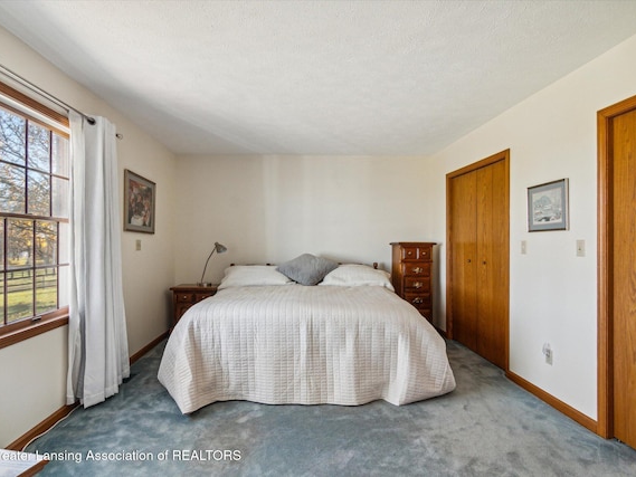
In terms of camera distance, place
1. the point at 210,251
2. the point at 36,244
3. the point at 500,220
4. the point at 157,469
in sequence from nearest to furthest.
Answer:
the point at 157,469, the point at 36,244, the point at 500,220, the point at 210,251

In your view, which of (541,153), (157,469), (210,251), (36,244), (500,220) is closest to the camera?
(157,469)

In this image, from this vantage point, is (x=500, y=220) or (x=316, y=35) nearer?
(x=316, y=35)

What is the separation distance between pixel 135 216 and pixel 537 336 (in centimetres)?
380

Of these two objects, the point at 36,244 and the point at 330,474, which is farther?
the point at 36,244

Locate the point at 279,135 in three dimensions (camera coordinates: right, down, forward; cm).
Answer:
(-44, -117, 315)

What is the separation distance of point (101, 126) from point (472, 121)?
328cm

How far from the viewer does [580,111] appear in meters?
1.95

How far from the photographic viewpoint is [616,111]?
173cm

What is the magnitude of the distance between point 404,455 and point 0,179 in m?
2.82

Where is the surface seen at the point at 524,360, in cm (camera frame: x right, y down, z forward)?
(172, 102, 238)

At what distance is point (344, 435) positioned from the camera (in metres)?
1.77

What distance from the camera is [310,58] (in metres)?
1.77

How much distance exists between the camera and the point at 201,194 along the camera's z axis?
384 centimetres

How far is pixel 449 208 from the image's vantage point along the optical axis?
11.6ft

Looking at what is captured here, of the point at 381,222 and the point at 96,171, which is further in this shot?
the point at 381,222

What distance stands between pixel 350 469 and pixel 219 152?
3619 millimetres

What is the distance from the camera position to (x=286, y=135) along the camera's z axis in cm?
315

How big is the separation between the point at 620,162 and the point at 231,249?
376cm

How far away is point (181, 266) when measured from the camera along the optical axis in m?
3.82

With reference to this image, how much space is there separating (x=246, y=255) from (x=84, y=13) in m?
2.86

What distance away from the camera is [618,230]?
5.75 feet

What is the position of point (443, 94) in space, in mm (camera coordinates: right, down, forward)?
(998, -1156, 2264)
